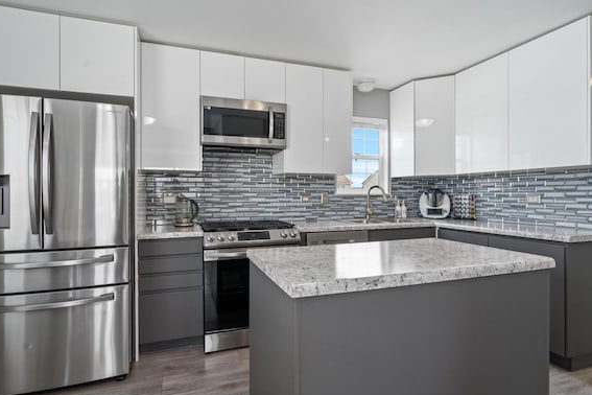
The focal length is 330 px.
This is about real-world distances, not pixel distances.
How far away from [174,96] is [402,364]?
259 centimetres

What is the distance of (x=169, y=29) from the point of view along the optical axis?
8.51 ft

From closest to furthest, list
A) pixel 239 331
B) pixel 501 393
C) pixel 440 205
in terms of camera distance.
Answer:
1. pixel 501 393
2. pixel 239 331
3. pixel 440 205

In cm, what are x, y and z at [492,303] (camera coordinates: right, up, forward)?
(73, -40, 125)

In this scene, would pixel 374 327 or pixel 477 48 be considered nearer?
pixel 374 327

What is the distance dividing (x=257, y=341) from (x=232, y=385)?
925 millimetres

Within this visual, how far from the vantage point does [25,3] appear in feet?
7.17

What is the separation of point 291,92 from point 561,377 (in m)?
3.00

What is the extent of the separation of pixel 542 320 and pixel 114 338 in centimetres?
233

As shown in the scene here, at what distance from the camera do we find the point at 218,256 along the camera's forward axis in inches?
101

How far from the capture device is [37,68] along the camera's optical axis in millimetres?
2217

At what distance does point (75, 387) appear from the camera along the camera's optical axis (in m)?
2.04

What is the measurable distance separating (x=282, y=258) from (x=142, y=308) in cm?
169

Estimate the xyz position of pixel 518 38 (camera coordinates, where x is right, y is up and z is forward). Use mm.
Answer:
(1805, 1292, 2777)

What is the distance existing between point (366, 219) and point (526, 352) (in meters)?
2.28

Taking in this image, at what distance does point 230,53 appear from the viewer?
3.04 m

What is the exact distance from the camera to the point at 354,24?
2.53 metres

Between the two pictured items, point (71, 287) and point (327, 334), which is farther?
point (71, 287)

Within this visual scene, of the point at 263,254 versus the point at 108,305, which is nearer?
the point at 263,254

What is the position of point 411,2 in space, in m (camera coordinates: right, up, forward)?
(0.77, 1.29, 2.26)

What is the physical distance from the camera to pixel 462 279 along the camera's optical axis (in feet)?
3.90

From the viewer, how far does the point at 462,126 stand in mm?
3404

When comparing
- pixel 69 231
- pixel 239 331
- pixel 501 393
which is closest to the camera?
pixel 501 393
